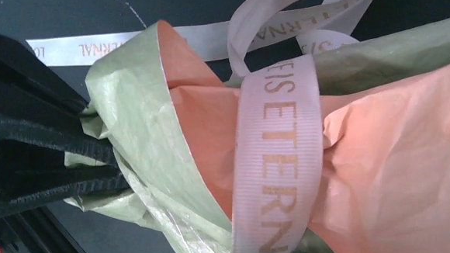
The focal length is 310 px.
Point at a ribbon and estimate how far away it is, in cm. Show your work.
Location: (275, 178)
Opposite edges: (232, 192), (315, 199)
Size in the image = √((315 - 232)² + (199 - 192)²) = 83 px
Real size ≈ 2.1 cm
Distance from the camera = focal length × real size / size in the image = 310 × 2.1 / 83 = 7.8 cm
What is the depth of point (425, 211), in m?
0.074
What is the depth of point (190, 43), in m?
0.210
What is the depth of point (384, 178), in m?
0.075
